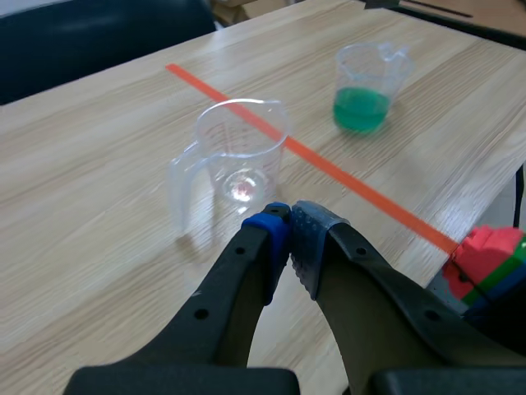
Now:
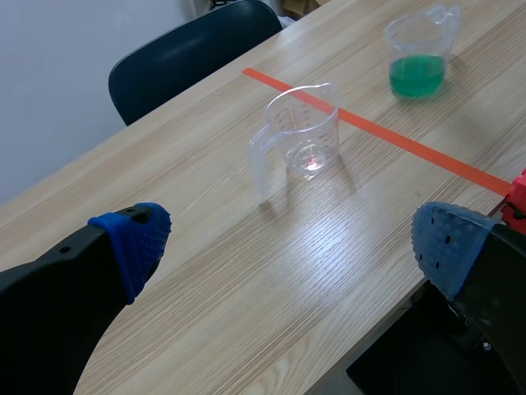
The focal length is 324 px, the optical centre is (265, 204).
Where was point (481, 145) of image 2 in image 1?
[423, 194]
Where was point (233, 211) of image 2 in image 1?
[138, 246]
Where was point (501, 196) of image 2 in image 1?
[446, 253]
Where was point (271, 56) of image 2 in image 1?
[202, 57]
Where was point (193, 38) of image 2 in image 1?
[107, 14]
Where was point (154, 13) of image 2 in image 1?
out of view
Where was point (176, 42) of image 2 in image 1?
[82, 14]
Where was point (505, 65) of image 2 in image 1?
[438, 115]
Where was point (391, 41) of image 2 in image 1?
[343, 68]
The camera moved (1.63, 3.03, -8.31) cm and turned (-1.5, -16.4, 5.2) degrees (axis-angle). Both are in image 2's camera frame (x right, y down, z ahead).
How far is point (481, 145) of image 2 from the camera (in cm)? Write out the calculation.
Match in image 1: (423, 194)
Lens distortion: small
With the camera's turn undone = (423, 194) rotated by (1.5, 16.4, -5.2) degrees = (559, 160)
Parallax in x = 559 − 481 = 78 px
Pixels from centre = 559 − 265 = 294 px
Depth = (focal length × move right − pixels from centre × move ahead) / parallax = (324 × 1.63 − 294 × (-8.31)) / 78 = (528.12 − (-2443.14)) / 78 = 2971.26 / 78 = 38.1 cm
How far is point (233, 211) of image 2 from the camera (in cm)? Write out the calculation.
Match in image 1: (138, 246)
Lens distortion: small
With the camera's turn undone = (138, 246) rotated by (1.5, 16.4, -5.2) degrees = (240, 241)
Parallax in y = 241 − 211 = 30 px
Pixels from centre = 241 − 204 = 37 px
Depth = (focal length × move down − pixels from centre × move ahead) / parallax = (324 × 3.03 − 37 × (-8.31)) / 30 = (981.72 − (-307.47)) / 30 = 1289.19 / 30 = 43.0 cm
